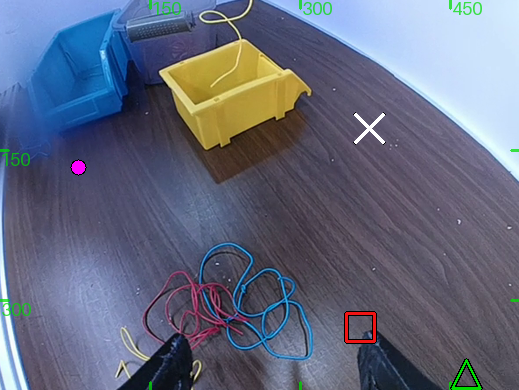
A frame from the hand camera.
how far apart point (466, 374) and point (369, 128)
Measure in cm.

34.2 cm

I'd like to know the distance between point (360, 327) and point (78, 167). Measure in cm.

42.4 cm

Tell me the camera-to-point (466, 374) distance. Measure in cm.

21.1 cm

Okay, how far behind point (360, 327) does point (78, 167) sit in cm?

13.1 cm

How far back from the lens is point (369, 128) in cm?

40.1 cm

